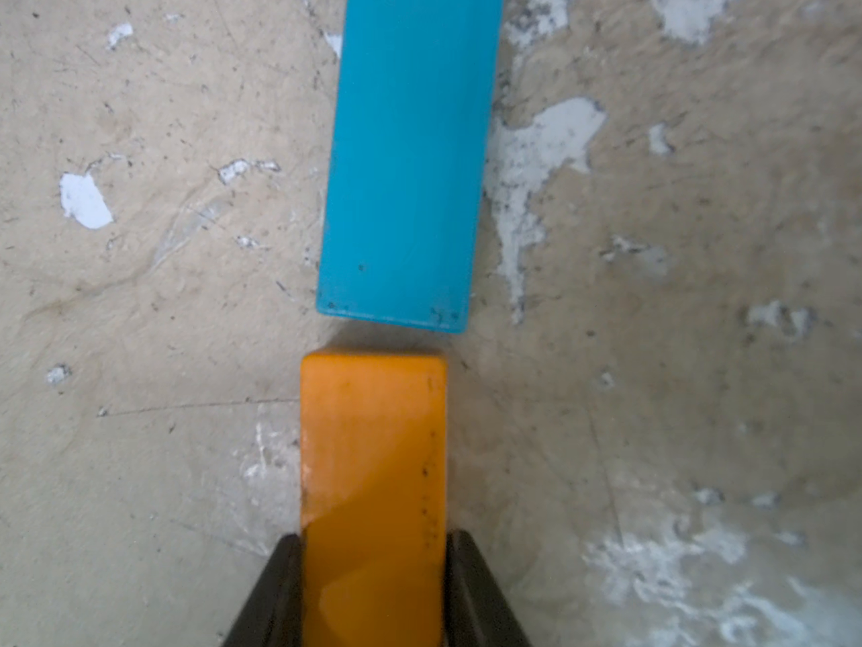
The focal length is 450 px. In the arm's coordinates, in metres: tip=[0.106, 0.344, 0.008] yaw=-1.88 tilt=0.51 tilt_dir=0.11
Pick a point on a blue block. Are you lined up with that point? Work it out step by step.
Blue block: pixel (409, 109)
Where the gripper would land: (372, 561)
Offset right in the picture ≈ 0.009 m
Offset up in the picture ≈ 0.084 m
Picture right, in the arm's axes = (cos(yaw), sin(yaw)) = (cos(-1.88), sin(-1.88)) = (-0.304, -0.953)
Picture up, in the arm's axes = (-sin(yaw), cos(yaw)) = (0.953, -0.304)
Move = offset right × picture right + offset up × picture up = 0.009 × (-0.304, -0.953) + 0.084 × (0.953, -0.304) = (0.077, -0.034) m
Target = tip + move = (0.106, 0.344) + (0.077, -0.034) = (0.183, 0.310) m
Distance to move = √(0.077² + (-0.034)²) = 0.084 m
Lined up (within 0.02 m)? 0.084 ≥ 0.02, so no
